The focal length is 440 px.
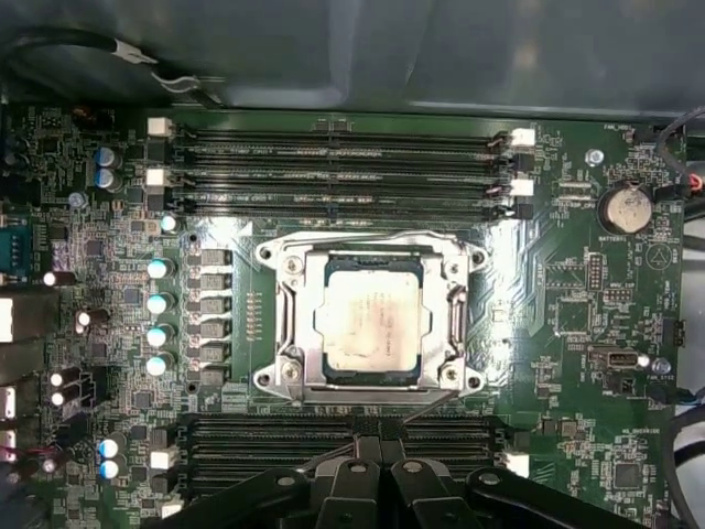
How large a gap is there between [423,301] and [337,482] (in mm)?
103

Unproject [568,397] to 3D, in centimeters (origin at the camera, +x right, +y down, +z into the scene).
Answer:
(10.2, 5.9, 20.2)

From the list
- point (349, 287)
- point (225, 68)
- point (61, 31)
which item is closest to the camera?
point (61, 31)

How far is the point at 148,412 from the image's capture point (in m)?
0.20

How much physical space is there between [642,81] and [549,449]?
0.524ft

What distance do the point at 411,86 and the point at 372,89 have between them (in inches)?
0.60

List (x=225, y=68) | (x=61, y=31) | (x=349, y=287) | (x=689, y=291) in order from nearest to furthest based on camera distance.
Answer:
(x=61, y=31) < (x=225, y=68) < (x=349, y=287) < (x=689, y=291)

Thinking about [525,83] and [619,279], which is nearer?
[525,83]

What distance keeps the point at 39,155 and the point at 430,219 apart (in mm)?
175

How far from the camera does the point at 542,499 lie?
0.311 ft

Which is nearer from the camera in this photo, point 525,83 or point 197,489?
point 525,83

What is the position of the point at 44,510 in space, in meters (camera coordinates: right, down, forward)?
(-0.137, 0.108, 0.194)

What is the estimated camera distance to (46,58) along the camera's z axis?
14.8 centimetres

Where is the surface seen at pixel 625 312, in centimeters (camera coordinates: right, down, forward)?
(12.8, 1.9, 20.1)

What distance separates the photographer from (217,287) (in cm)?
18.8

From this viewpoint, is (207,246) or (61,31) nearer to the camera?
(61,31)

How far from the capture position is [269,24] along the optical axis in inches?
5.19

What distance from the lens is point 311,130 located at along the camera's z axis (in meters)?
0.19

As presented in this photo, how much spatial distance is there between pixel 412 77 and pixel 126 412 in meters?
0.19

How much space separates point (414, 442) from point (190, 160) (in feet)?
0.52

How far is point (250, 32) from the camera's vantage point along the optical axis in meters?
0.14

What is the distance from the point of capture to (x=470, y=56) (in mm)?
144

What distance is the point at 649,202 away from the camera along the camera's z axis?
194 mm
